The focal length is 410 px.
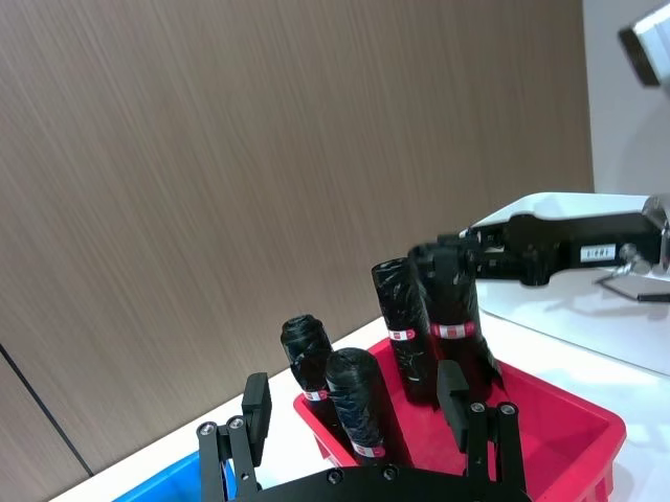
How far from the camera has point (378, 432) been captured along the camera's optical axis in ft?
1.002

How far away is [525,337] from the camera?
522 mm

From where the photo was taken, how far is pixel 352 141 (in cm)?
59.3

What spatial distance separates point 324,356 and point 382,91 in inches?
15.77

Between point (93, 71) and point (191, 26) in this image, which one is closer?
point (93, 71)

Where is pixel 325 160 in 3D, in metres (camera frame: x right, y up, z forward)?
(-0.017, 0.119, 0.580)

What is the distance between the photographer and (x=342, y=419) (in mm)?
304

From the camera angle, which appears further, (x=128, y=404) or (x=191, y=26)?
(x=128, y=404)

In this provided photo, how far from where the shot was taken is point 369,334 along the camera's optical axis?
63.8 centimetres

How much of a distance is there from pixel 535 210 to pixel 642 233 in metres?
0.394

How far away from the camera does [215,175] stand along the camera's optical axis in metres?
0.518

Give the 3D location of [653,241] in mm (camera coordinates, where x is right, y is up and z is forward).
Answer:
(206, 3, 266)

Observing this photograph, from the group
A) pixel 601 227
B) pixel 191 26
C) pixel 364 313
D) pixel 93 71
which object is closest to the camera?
pixel 601 227

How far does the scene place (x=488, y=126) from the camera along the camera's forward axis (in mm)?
698

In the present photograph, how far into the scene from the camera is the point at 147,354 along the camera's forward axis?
1.702 ft

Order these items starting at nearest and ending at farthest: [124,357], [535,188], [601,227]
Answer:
[601,227] < [124,357] < [535,188]

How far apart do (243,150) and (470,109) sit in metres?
0.384

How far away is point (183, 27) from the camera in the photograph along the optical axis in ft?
1.548

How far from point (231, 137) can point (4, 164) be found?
238 millimetres

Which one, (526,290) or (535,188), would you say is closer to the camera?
(526,290)

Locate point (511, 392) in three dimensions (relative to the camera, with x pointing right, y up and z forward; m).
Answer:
(0.163, -0.138, 0.383)

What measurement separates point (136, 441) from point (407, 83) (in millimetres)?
625

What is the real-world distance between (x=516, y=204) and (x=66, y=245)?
0.610 metres
